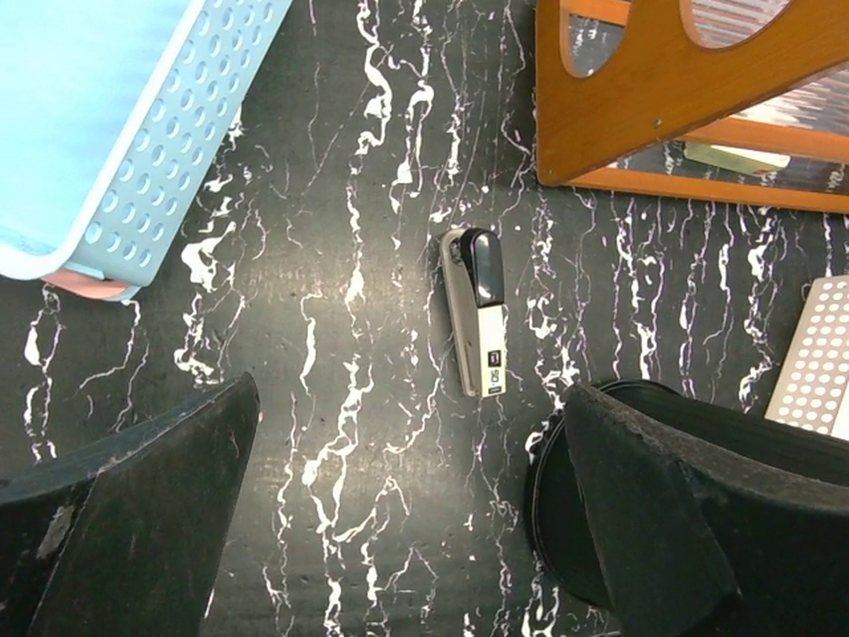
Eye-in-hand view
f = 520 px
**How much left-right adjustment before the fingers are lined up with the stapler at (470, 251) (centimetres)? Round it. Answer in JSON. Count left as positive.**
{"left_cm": -4}

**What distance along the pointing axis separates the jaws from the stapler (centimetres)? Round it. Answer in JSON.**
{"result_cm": 23}

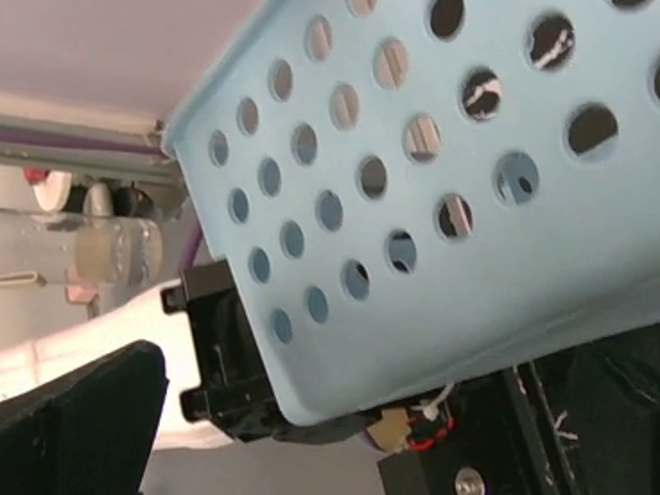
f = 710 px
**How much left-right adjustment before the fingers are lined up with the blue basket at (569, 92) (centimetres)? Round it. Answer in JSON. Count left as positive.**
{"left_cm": -3}

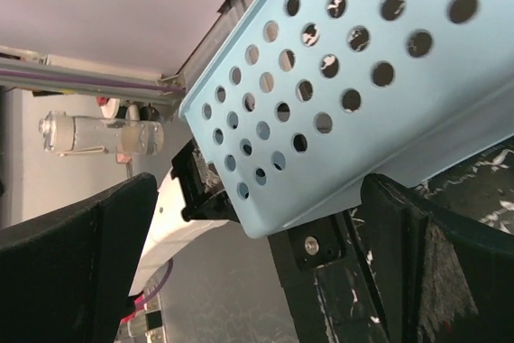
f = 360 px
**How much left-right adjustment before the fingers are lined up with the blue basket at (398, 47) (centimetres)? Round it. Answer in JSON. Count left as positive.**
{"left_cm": -5}

